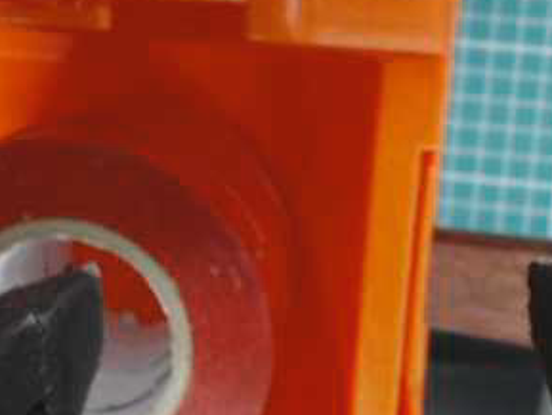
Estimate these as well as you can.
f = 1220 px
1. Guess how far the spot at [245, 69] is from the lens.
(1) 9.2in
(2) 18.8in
(1) 9.2in
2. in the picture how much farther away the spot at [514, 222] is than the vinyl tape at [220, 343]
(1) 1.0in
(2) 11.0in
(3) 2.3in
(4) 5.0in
(2) 11.0in
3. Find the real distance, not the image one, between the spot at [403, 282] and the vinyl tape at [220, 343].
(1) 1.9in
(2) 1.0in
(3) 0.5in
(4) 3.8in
(1) 1.9in
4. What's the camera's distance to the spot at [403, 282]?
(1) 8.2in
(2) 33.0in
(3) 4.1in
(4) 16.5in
(1) 8.2in
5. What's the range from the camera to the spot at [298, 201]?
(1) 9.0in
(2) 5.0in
(1) 9.0in
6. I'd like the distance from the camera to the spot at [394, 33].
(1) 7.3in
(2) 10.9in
(1) 7.3in
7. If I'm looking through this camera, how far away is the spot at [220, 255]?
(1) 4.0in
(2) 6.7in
(2) 6.7in
